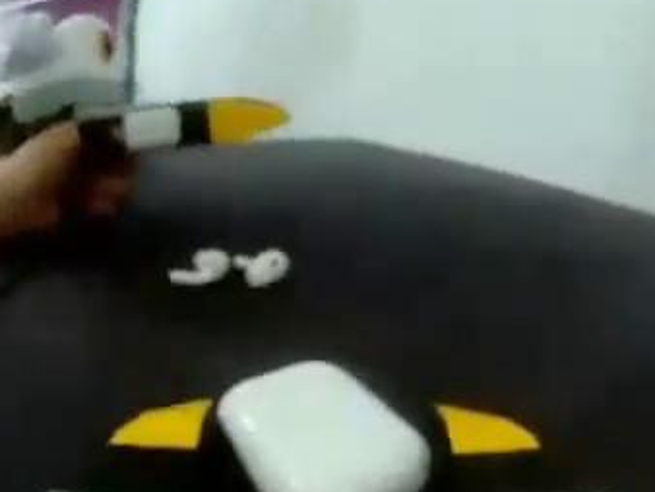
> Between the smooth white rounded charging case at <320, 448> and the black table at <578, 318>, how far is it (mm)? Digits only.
159
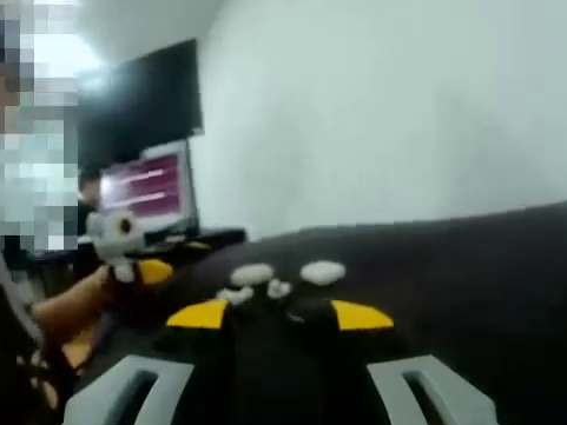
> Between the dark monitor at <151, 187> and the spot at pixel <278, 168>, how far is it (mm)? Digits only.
551
